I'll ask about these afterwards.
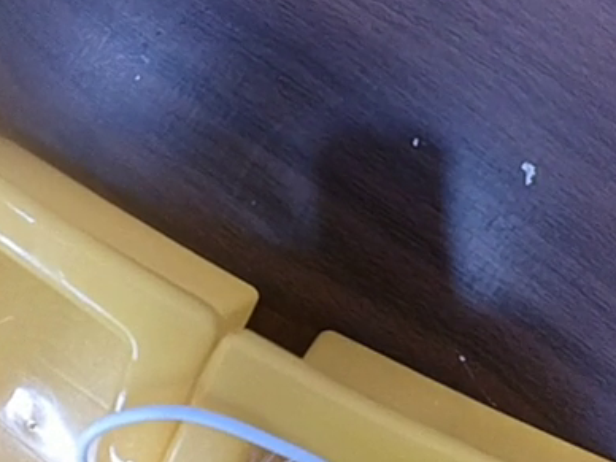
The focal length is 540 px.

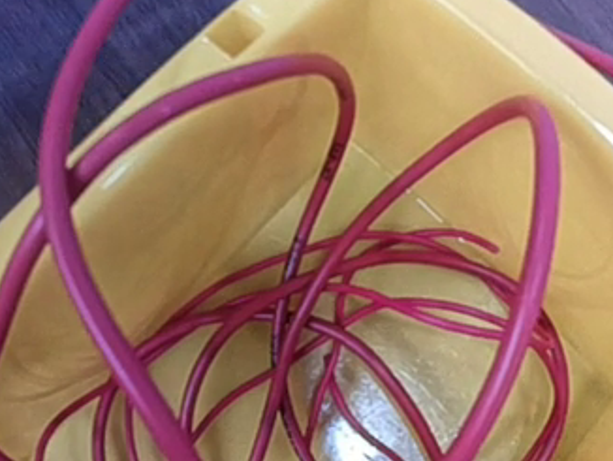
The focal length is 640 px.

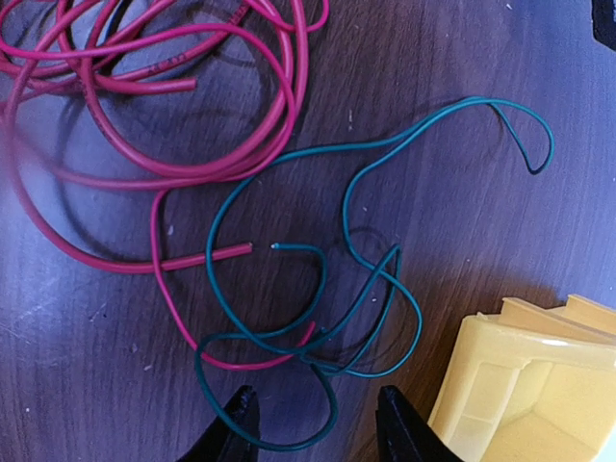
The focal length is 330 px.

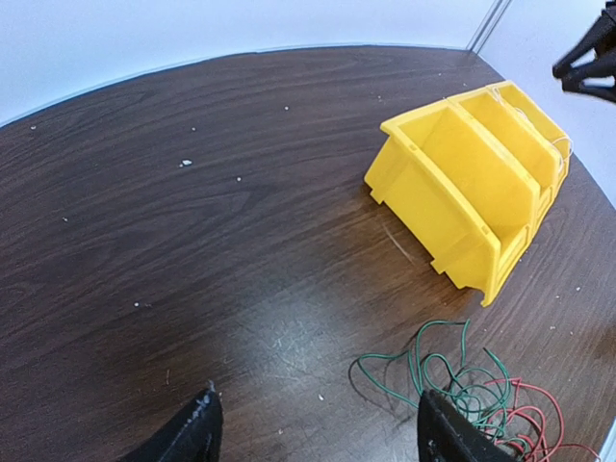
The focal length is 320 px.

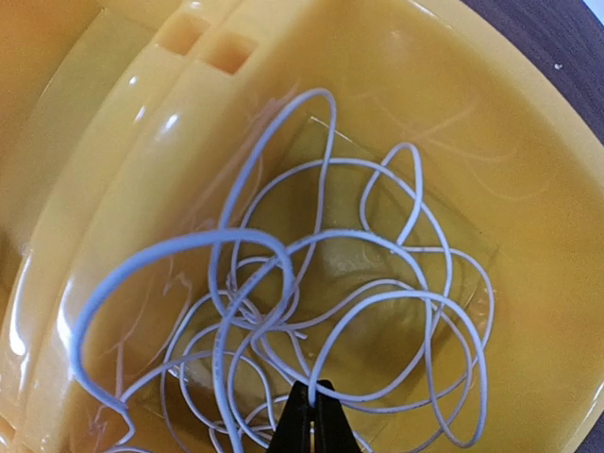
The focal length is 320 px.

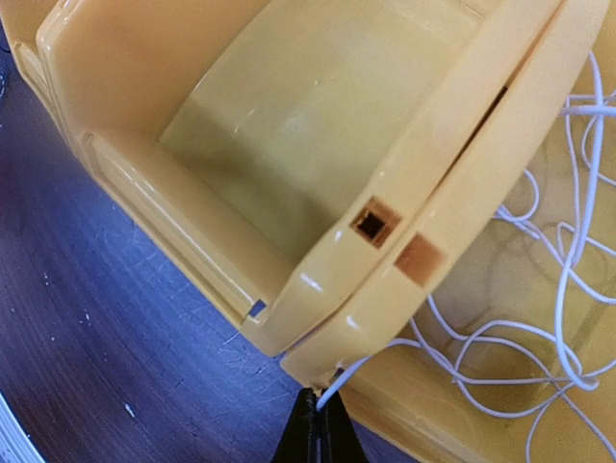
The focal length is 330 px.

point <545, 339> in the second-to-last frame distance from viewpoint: 3.0 inches.
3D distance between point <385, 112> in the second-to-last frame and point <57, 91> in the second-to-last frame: 5.7 inches.
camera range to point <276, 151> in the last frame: 5.3 inches.
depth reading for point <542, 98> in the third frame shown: 5.8 inches.
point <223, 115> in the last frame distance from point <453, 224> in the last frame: 4.7 inches.
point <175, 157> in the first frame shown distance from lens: 6.1 inches.
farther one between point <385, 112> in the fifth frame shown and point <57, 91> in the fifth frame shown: Point <57, 91> in the fifth frame shown.
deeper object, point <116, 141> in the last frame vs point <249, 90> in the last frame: Point <249, 90> in the last frame.
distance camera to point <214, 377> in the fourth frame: 8.1 inches.
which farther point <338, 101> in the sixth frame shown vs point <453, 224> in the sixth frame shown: Point <338, 101> in the sixth frame shown.
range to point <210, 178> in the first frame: 6.0 inches.
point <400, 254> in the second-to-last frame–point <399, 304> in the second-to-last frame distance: 0.8 inches.
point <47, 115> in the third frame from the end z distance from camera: 10.8 inches.
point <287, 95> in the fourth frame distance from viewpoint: 14.5 inches.
